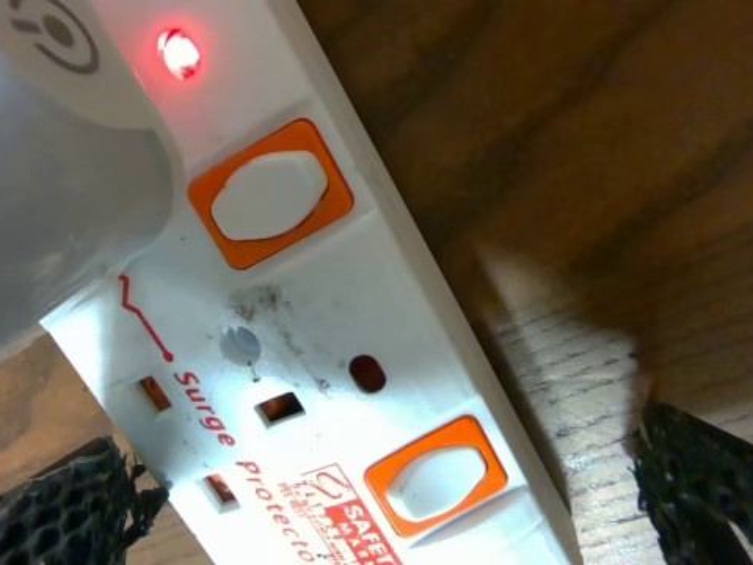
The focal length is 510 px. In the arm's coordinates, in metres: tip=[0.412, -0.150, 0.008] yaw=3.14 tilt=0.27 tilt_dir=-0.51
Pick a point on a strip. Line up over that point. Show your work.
Strip: at (322, 361)
Spot straight below the gripper: (362, 467)
Offset right in the picture ~ -0.004 m
Offset up in the picture ~ 0.025 m
Picture right, in the arm's axes = (cos(yaw), sin(yaw)) = (cos(3.14), sin(3.14)) = (-1.000, 0.002)
Picture up, in the arm's axes = (-sin(yaw), cos(yaw)) = (-0.002, -1.000)
Move = offset right * picture right + offset up * picture up = -0.004 * (-1.000, 0.002) + 0.025 * (-0.002, -1.000) = (0.004, -0.025) m
Target = tip + move = (0.412, -0.150) + (0.004, -0.025) = (0.416, -0.175) m
Length of the move = sqrt(0.004**2 + (-0.025)**2) = 0.025 m
Lined up before moving (within 0.02 m)? 0.025 >= 0.02, so no
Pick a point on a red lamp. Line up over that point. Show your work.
Red lamp: at (181, 51)
Spot straight below the gripper: (362, 467)
Offset right in the picture ~ -0.023 m
Offset up in the picture ~ 0.070 m
Picture right, in the arm's axes = (cos(yaw), sin(yaw)) = (cos(3.14), sin(3.14)) = (-1.000, 0.002)
Picture up, in the arm's axes = (-sin(yaw), cos(yaw)) = (-0.002, -1.000)
Move = offset right * picture right + offset up * picture up = -0.023 * (-1.000, 0.002) + 0.070 * (-0.002, -1.000) = (0.023, -0.070) m
Target = tip + move = (0.412, -0.150) + (0.023, -0.070) = (0.435, -0.220) m
Length of the move = sqrt(0.023**2 + (-0.070)**2) = 0.074 m
Lined up before moving (within 0.02 m)? 0.074 >= 0.02, so no
